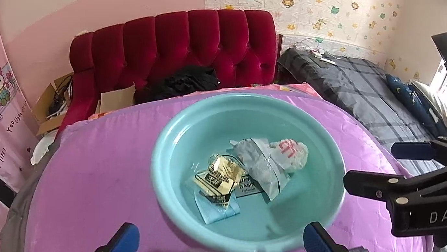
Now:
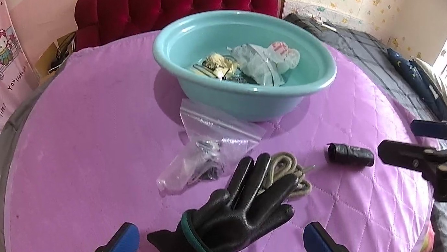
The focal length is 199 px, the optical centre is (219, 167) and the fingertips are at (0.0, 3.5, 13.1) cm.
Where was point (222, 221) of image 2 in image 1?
out of view
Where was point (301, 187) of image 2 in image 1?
out of view
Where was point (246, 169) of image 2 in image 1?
out of view
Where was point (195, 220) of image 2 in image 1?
out of view
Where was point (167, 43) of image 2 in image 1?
[164, 158]
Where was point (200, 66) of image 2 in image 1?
[203, 180]
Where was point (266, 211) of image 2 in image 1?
out of view
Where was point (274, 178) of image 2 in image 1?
out of view
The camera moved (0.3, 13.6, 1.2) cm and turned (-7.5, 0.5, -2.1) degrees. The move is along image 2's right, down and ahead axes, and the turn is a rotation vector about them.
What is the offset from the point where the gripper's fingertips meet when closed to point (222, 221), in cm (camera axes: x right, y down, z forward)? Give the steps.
Same point in image 1: out of view, so can't triangulate
Depth by eye ≈ 16.3 cm
Right of the camera = (x − centre x) × depth / focal length = (222 − 219) × 16.3 / 199 = 0.2 cm
Down from the camera = (y − centre y) × depth / focal length = (221 − 167) × 16.3 / 199 = 4.4 cm
Offset = (right, down, depth) − fingertips = (0.2, 4.4, 16.3) − (0.0, 3.5, 13.1) = (0.2, 0.9, 3.2) cm
Between the fingers? no
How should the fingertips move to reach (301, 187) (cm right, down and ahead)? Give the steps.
Same point in image 1: out of view, so can't triangulate
Depth by eye ≈ 21.9 cm
Right of the camera ≈ 9.6 cm
Down from the camera ≈ 2.4 cm
Offset = (right, down, depth) − fingertips = (9.6, 2.4, 21.9) − (0.0, 3.5, 13.1) = (9.6, -1.1, 8.8) cm
Between the fingers? no
